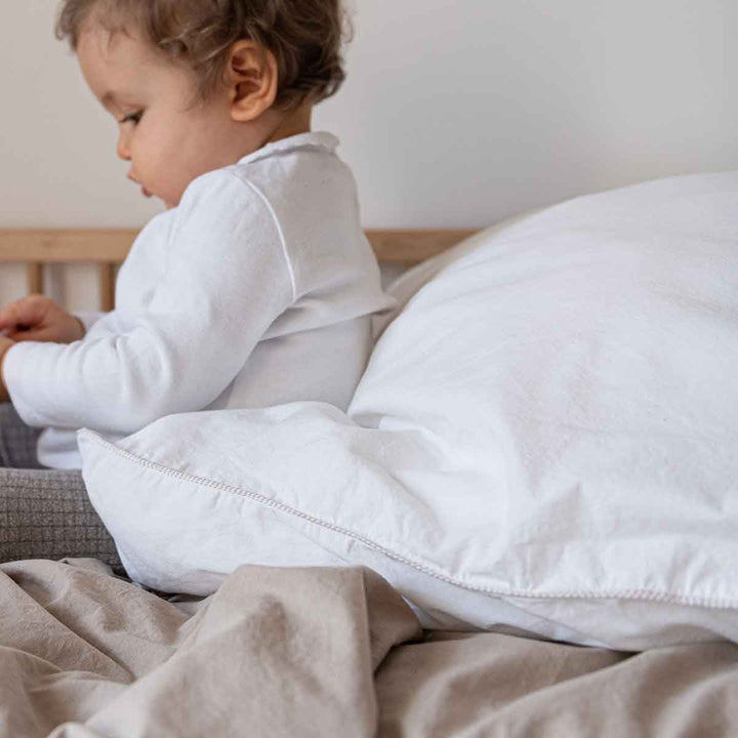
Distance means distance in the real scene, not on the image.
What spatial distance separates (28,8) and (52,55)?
60 millimetres

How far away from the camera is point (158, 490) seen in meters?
0.78

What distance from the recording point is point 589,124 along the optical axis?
1273mm

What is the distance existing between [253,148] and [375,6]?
1.14 ft

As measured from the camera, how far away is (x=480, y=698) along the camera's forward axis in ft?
1.93

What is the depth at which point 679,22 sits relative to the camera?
4.07 feet

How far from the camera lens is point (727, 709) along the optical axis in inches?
23.0

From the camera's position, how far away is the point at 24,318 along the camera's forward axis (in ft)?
3.84

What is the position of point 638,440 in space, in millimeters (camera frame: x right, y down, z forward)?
(164, 43, 682)

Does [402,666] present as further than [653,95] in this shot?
No

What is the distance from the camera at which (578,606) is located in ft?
2.15

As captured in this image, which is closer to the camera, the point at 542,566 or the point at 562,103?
the point at 542,566

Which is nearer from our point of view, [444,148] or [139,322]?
[139,322]

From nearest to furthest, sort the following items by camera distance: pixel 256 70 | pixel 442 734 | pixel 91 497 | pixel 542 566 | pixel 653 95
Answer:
pixel 442 734 < pixel 542 566 < pixel 91 497 < pixel 256 70 < pixel 653 95

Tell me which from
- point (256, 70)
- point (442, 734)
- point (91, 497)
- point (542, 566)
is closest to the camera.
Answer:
point (442, 734)

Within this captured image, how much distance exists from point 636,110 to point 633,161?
2.2 inches

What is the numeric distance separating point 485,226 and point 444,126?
13 cm

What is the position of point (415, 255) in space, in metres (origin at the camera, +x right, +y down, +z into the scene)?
(0.05, -0.13, 1.30)

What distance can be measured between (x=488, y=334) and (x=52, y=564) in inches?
13.6

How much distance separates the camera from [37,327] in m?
1.18

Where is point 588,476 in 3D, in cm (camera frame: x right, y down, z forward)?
(13, 6, 67)

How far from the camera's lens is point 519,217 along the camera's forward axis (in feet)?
3.46

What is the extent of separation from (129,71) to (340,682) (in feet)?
2.11
